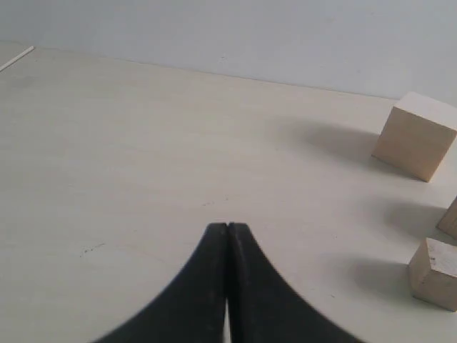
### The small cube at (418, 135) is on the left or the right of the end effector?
right

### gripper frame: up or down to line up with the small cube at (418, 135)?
down

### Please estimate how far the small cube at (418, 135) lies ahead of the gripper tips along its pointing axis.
12.8in

